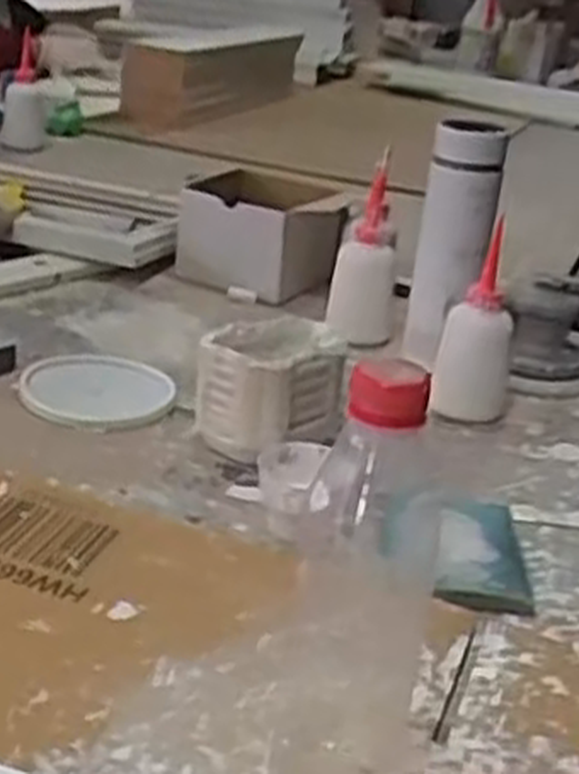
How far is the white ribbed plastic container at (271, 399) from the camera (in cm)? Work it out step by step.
Edge pixels: (195, 387), (343, 387)
Real size ≈ 11.4 cm
Apparent size = 343 − 195 = 148 px
Focal length ≈ 1120 px
Depth = focal length × real size ÷ apparent size = 1120 × 11.4 ÷ 148 = 86.3 cm
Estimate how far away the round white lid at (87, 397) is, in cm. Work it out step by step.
Edge pixels: (16, 383), (176, 398)
Real size ≈ 13.5 cm
Apparent size = √((176 − 16)² + (398 − 383)²) = 161 px
Depth = focal length × real size ÷ apparent size = 1120 × 13.5 ÷ 161 = 93.9 cm
